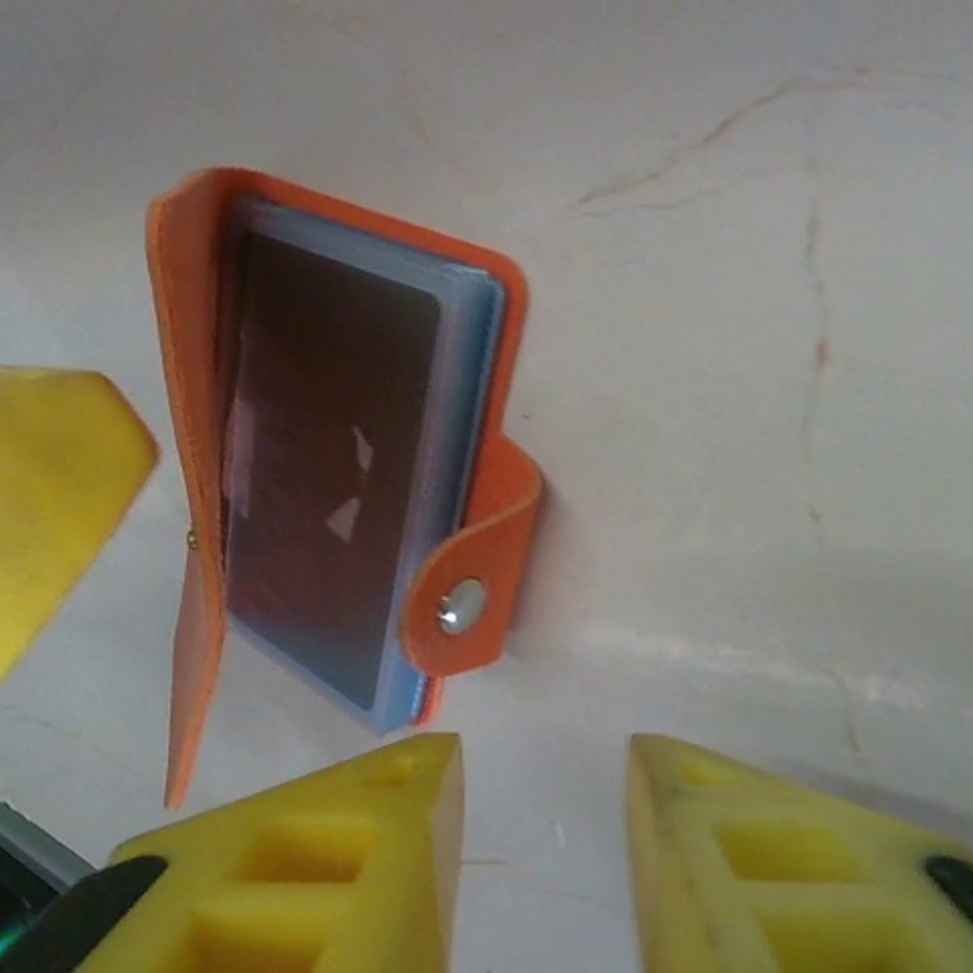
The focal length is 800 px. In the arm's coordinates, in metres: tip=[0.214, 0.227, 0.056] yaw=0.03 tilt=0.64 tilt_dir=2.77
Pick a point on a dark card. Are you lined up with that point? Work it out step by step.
Dark card: pixel (325, 467)
Going straight down, the gripper lands at: (697, 643)
Gap right in the image ≈ -0.074 m
Gap up in the image ≈ 0.021 m
Image right, in the arm's axes = (cos(yaw), sin(yaw)) = (cos(0.03), sin(0.03)) = (1.000, 0.030)
Image up, in the arm's axes = (-sin(yaw), cos(yaw)) = (-0.030, 1.000)
Move = gap right × image right + gap up × image up = -0.074 × (1.000, 0.030) + 0.021 × (-0.030, 1.000) = (-0.075, 0.019) m
Goal = tip + move = (0.214, 0.227) + (-0.075, 0.019) = (0.139, 0.246) m
Length of the move = √((-0.075)² + 0.019²) = 0.077 m
Lined up (within 0.02 m)? 0.077 ≥ 0.02, so no
